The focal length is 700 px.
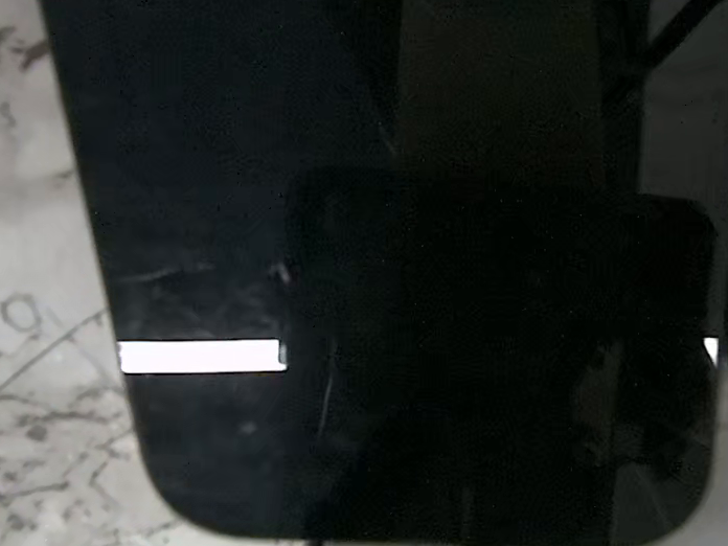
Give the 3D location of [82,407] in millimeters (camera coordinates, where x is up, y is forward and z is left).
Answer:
(-17, 104, 40)

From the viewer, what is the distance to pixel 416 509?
0.294ft

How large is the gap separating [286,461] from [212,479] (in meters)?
0.011

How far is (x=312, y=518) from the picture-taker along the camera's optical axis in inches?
3.70

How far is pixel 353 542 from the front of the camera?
9.5 cm

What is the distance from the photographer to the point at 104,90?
78 millimetres

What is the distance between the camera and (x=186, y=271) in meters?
0.084

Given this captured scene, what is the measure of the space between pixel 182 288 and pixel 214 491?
0.027 meters

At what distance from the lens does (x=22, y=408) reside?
105 mm

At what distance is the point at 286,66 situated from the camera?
0.236ft

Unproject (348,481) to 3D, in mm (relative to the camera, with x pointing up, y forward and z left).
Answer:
(-23, 90, 2)

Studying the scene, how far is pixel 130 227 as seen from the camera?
0.084m

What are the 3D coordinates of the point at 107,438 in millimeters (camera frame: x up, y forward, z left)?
(-21, 105, 36)

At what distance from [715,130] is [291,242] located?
4.6 centimetres

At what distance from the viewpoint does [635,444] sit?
0.082 m
